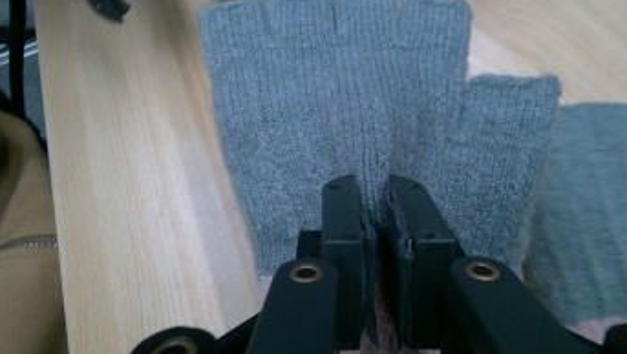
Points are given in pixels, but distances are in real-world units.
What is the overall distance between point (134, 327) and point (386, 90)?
14.7cm

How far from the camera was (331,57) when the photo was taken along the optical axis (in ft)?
0.423

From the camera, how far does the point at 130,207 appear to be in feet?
0.668

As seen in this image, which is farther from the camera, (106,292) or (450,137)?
(106,292)

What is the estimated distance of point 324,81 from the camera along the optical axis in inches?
4.95

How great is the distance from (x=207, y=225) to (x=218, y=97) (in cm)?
8.1

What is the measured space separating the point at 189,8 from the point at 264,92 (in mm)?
170

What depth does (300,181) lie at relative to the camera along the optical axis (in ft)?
0.401

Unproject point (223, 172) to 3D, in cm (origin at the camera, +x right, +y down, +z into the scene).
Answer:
(-4.5, -0.2, 20.3)

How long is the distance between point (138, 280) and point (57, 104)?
12.7cm

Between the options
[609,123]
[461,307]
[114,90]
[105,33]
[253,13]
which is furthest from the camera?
[105,33]

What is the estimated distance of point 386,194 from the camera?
0.333 ft

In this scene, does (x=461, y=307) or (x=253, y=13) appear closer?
(x=461, y=307)

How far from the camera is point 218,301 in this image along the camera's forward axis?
0.575ft

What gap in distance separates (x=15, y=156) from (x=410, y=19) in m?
0.290

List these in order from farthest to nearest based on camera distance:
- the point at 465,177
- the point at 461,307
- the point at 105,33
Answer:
1. the point at 105,33
2. the point at 465,177
3. the point at 461,307

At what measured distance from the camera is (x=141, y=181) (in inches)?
8.24

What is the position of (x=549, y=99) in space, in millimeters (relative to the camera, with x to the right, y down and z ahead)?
(75, -25, 121)

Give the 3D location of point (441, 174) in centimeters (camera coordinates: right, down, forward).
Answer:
(3.7, -0.1, 11.4)

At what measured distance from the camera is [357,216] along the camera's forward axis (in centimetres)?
8.5

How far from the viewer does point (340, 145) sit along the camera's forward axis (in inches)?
4.67

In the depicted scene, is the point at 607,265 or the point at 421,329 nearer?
the point at 421,329

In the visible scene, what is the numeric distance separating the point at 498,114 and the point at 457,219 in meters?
0.036
